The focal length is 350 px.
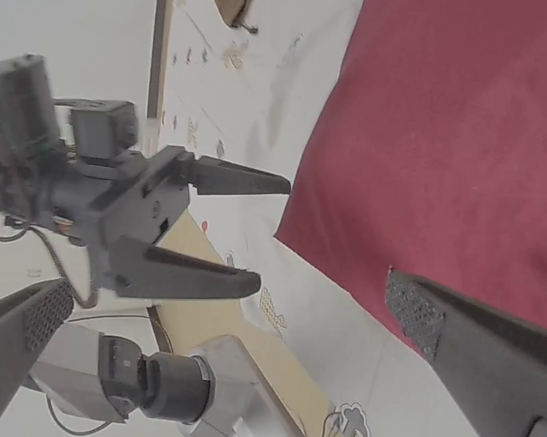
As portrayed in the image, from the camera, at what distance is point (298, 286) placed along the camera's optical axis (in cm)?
41.8

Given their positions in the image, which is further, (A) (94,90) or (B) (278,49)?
(A) (94,90)

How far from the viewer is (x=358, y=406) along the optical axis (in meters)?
0.34

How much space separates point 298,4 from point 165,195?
27.8 cm

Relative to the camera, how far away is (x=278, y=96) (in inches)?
16.03

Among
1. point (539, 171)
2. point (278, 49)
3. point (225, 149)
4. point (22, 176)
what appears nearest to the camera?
point (539, 171)

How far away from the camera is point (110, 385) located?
0.37 metres

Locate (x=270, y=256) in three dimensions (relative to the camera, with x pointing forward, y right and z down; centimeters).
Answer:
(47.1, -0.4, 4.9)

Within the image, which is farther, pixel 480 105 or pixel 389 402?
pixel 389 402

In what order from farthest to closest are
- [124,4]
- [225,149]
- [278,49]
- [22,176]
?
[124,4] > [225,149] > [278,49] > [22,176]

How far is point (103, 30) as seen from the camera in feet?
7.99

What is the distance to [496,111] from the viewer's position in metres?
0.16

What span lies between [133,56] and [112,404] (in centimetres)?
293.7

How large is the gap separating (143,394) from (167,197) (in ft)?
0.94

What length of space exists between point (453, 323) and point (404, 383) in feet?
0.81

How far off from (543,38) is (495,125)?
5.0cm

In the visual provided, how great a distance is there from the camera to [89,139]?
18.5cm

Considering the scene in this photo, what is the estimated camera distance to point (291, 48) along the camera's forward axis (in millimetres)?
375

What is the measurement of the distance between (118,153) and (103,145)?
0.01 metres

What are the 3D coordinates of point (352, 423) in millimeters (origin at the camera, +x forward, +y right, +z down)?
(348, 81, 209)

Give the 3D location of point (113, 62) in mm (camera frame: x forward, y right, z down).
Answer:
(2569, -1361, -1268)

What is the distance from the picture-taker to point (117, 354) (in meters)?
0.39

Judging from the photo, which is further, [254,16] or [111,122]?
[254,16]
